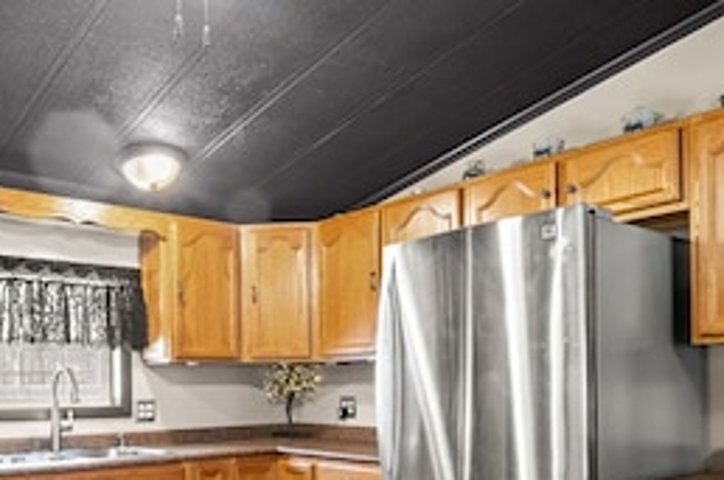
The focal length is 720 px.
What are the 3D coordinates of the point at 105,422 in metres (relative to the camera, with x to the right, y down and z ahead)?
(-1.42, 1.00, 3.72)

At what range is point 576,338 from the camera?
2.39 metres

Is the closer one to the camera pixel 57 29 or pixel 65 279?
pixel 57 29

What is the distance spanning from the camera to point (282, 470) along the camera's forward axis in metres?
3.67

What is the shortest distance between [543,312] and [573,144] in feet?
4.26

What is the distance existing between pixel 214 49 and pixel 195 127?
55 cm

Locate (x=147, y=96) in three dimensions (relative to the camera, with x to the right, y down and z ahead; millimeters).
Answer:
(-924, -577, 3108)

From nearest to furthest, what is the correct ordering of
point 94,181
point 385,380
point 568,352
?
point 568,352 → point 385,380 → point 94,181

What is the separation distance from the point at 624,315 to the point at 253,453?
198cm

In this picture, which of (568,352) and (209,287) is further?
(209,287)

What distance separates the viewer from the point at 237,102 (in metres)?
3.29

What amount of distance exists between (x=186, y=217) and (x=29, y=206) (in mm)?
881

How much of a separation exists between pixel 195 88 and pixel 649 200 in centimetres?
184

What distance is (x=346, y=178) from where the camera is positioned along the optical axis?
4128 mm

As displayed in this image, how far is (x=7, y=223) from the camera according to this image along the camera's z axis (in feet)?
11.6

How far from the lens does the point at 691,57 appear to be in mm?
3266

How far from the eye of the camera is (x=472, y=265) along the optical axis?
2713 millimetres

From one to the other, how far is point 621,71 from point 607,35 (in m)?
0.24

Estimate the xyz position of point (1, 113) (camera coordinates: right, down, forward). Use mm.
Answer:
(-1481, -499, 2919)

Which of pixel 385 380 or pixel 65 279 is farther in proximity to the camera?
pixel 65 279

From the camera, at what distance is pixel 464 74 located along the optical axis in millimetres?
3411

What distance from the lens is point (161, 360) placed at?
3811 mm

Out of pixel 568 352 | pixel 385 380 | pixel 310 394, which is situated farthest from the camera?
pixel 310 394
